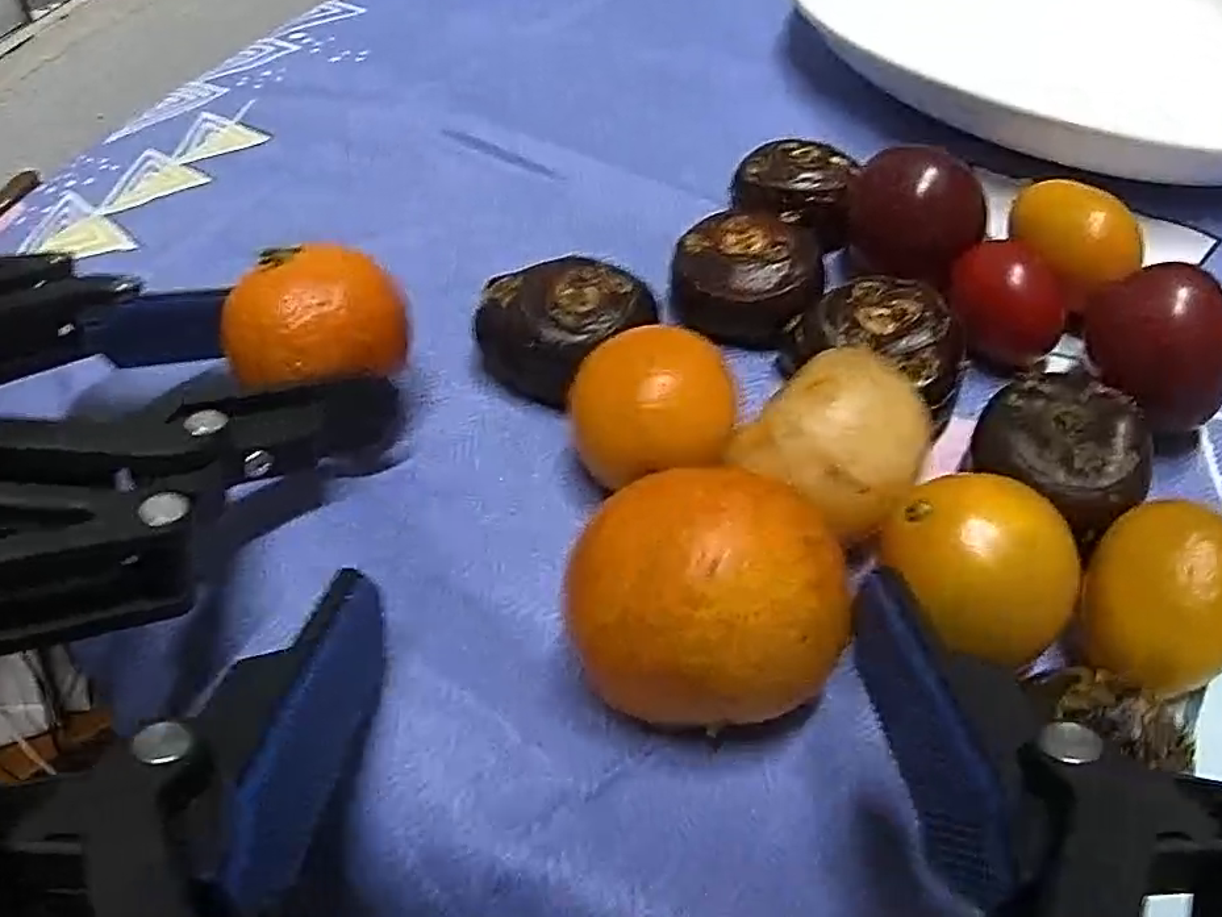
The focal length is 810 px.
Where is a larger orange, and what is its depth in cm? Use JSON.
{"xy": [704, 595], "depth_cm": 10.8}
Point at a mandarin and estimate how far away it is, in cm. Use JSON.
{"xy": [312, 313], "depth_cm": 16.4}
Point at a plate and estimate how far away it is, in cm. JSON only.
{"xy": [1075, 46], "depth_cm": 30.4}
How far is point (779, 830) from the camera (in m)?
0.113
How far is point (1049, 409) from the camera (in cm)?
15.2
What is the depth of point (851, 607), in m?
0.115
